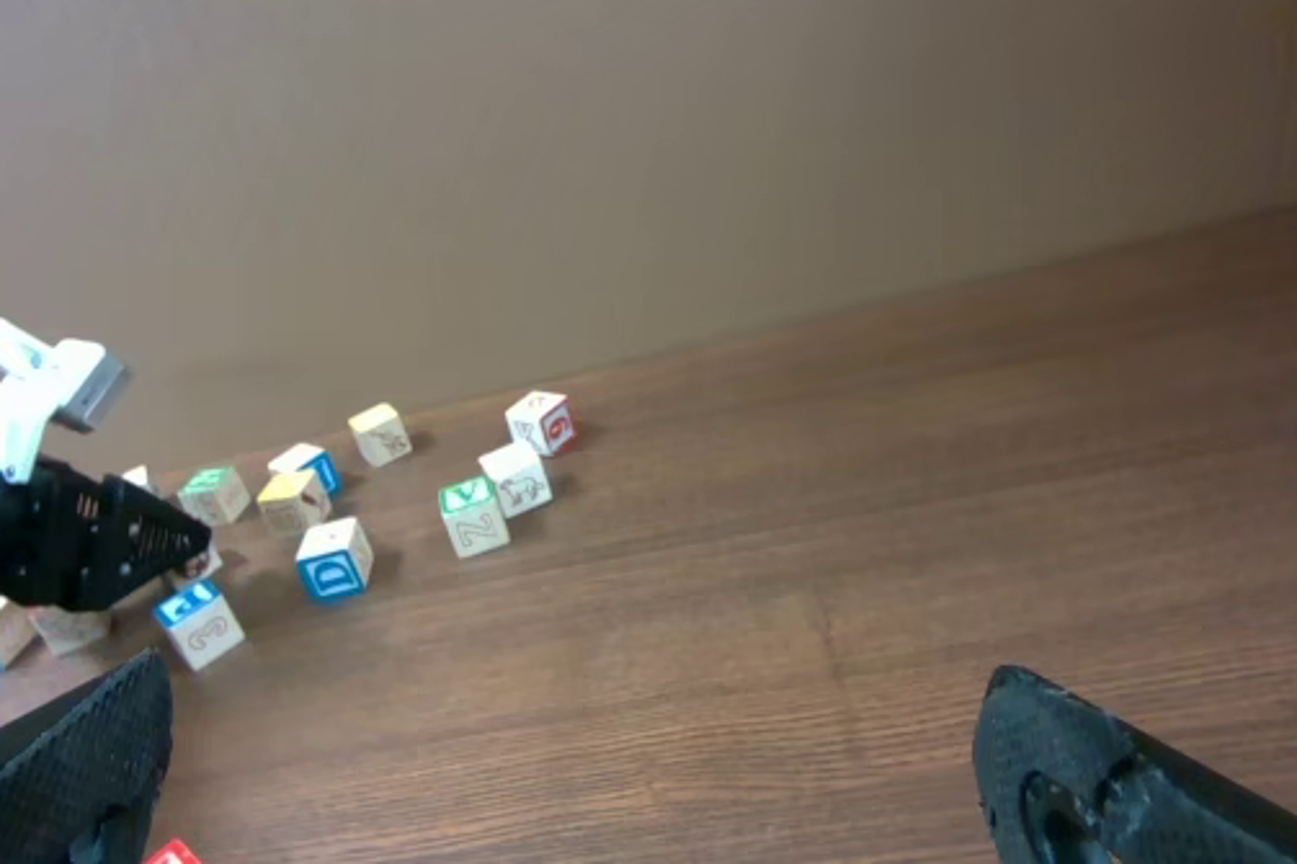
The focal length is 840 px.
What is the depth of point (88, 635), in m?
0.475
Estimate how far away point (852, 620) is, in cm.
34.4
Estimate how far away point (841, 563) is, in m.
0.376
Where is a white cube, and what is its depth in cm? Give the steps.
Position in the image: (197, 615)
Edges: (179, 591), (219, 654)
Apparent size = sqrt((219 - 179)^2 + (654 - 591)^2) = 75 px
Real size ≈ 3.9 cm
Distance from the camera = focal length * real size / apparent size = 840 * 3.9 / 75 = 43.7 cm
